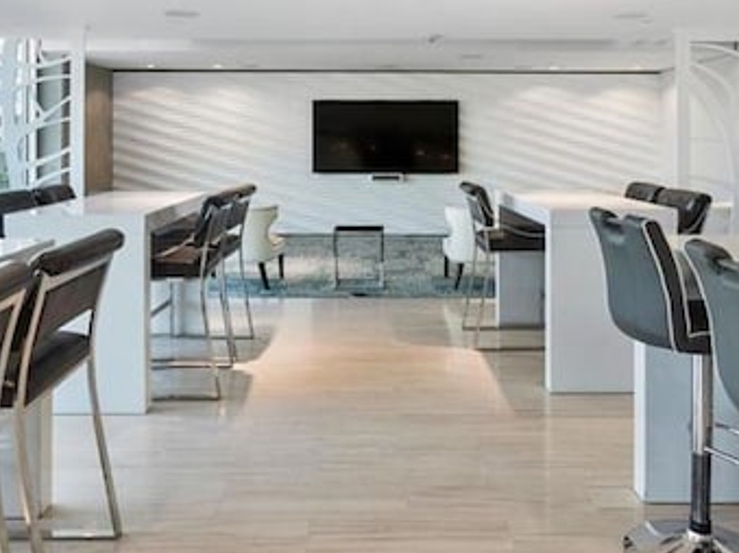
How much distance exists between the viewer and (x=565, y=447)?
13.4ft

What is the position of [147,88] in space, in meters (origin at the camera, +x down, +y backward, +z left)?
(-2.41, -13.25, 2.85)

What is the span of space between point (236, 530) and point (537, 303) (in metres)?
4.23

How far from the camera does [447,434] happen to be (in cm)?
432

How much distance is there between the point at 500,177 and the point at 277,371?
27.0 ft

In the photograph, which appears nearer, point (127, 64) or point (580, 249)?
point (580, 249)

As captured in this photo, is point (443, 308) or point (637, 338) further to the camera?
point (443, 308)

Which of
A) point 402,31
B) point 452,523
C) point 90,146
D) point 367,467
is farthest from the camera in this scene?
point 90,146

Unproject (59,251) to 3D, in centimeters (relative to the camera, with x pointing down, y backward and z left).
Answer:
(-5, -221, 67)

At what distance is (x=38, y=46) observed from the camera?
34.5ft

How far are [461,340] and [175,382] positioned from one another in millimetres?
2085

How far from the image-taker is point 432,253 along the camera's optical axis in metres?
11.9

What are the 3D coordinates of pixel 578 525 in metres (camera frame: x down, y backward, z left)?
(0.78, -3.15, -0.65)

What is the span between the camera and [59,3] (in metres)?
6.81

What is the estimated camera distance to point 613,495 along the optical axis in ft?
11.3

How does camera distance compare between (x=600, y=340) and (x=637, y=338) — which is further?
(x=600, y=340)

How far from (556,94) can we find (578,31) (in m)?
5.02

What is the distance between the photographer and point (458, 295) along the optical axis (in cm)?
884

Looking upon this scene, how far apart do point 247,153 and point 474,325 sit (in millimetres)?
6842

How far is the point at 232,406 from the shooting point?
483 centimetres

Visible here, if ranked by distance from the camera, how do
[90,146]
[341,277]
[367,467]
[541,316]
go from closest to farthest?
[367,467] → [541,316] → [341,277] → [90,146]

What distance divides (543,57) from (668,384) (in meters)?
8.39

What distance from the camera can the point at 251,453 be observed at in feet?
13.2
